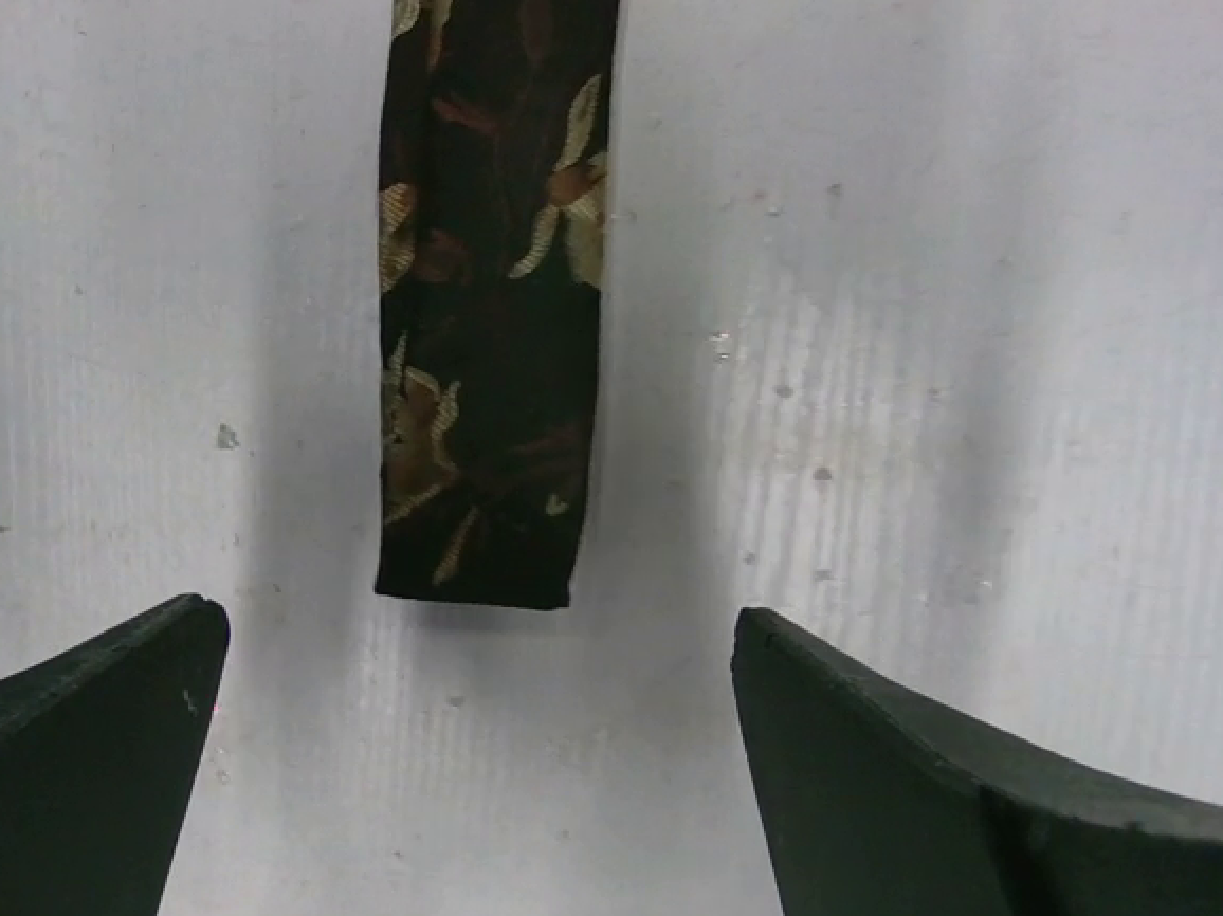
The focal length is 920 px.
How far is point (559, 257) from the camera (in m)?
0.153
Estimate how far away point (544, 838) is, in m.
0.190
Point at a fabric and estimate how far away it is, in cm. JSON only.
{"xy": [494, 136], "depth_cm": 15.0}
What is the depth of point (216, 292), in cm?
17.5
